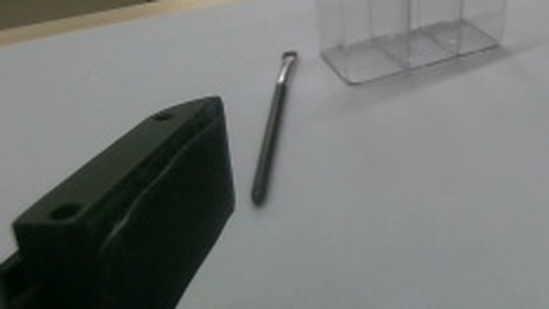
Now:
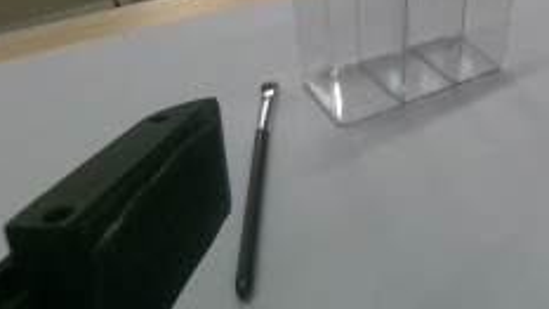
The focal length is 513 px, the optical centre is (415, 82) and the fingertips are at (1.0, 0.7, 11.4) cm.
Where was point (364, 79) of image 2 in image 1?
[373, 45]
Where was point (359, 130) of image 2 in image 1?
[367, 90]
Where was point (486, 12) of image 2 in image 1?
out of view
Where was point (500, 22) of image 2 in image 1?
[498, 0]
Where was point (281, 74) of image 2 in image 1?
[300, 46]
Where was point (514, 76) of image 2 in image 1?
[513, 52]
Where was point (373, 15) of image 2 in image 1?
out of view
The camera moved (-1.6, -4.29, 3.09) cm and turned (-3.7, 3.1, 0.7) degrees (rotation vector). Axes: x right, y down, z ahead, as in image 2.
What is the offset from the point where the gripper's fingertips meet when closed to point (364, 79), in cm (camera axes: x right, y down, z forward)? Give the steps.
Match in image 1: (373, 45)
Lens distortion: small
Without the rotation = (373, 45) rotated by (3.7, -3.1, -0.7) degrees = (344, 12)
Disparity in y = 12 - 79 = -67 px
Pixels from centre = 12 - 82 = -70 px
Depth = (focal length * move down - pixels from centre * move ahead) / disparity = (513 * (-4.29) - (-70) * 3.09) / (-67) = (-2200.77 - (-216.3)) / (-67) = -1984.47 / (-67) = 29.6 cm
Right of the camera = (x - centre x) * depth / focal length = (364 - 415) * 29.6 / 513 = -2.9 cm
Down from the camera = (y - centre y) * depth / focal length = (79 - 82) * 29.6 / 513 = -0.2 cm
From the fingertips = (right, down, depth) - fingertips = (-2.9, -0.2, 29.6) - (1.0, 0.7, 11.4) = (-3.9, -0.9, 18.2) cm
Between the fingers? no
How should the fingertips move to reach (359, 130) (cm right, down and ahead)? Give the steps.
Match in image 1: (367, 90)
Lens distortion: small
Without the rotation = (367, 90) rotated by (3.7, -3.1, -0.7) degrees = (339, 58)
Disparity in y = 58 - 130 = -72 px
Pixels from centre = 58 - 82 = -24 px
Depth = (focal length * move down - pixels from centre * move ahead) / disparity = (513 * (-4.29) - (-24) * 3.09) / (-72) = (-2200.77 - (-74.16)) / (-72) = -2126.61 / (-72) = 29.5 cm
Right of the camera = (x - centre x) * depth / focal length = (359 - 415) * 29.5 / 513 = -3.2 cm
Down from the camera = (y - centre y) * depth / focal length = (130 - 82) * 29.5 / 513 = 2.8 cm
From the fingertips = (right, down, depth) - fingertips = (-3.2, 2.8, 29.5) - (1.0, 0.7, 11.4) = (-4.2, 2.1, 18.1) cm
Between the fingers? no
